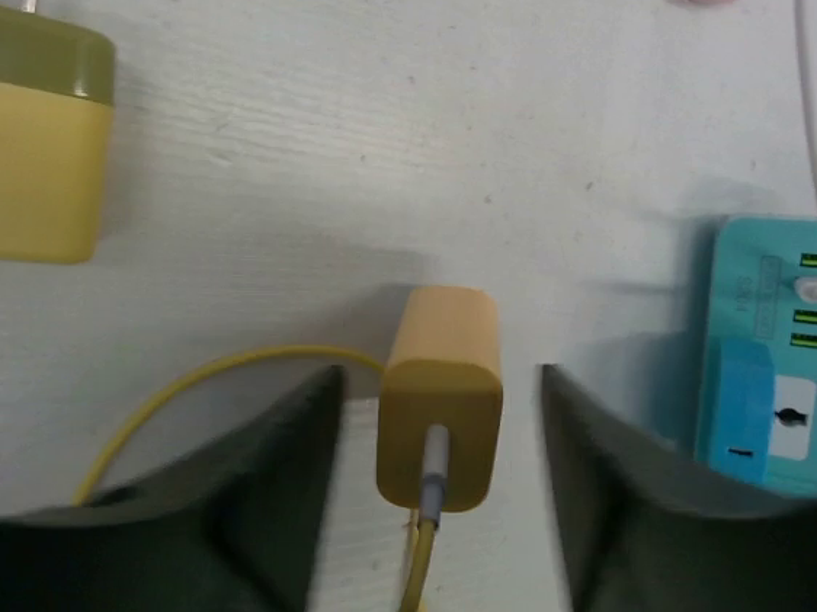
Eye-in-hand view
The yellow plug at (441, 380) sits 26 mm from the gripper's fingertips.
